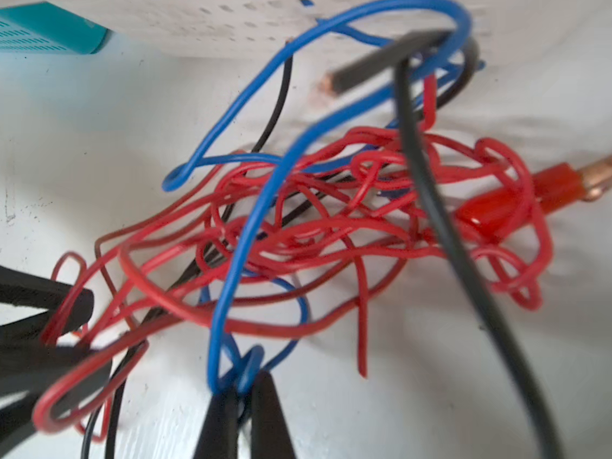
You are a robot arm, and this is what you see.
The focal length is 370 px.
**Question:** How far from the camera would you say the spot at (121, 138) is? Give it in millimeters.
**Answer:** about 220 millimeters

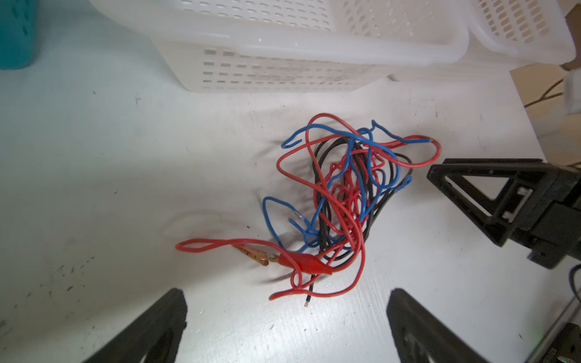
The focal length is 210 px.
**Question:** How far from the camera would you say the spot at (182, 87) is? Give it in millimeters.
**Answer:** about 184 millimeters

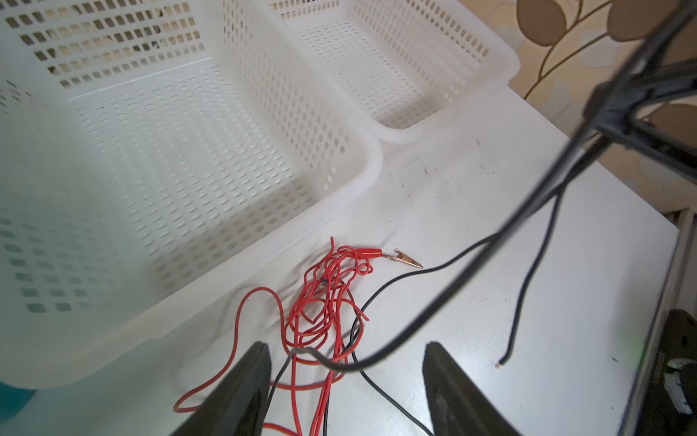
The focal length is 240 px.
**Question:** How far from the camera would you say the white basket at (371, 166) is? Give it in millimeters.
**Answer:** about 204 millimeters

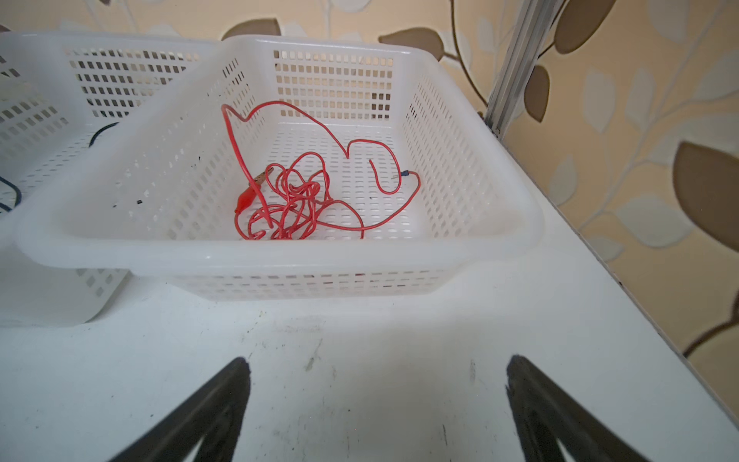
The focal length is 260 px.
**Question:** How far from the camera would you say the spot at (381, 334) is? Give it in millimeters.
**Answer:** about 202 millimeters

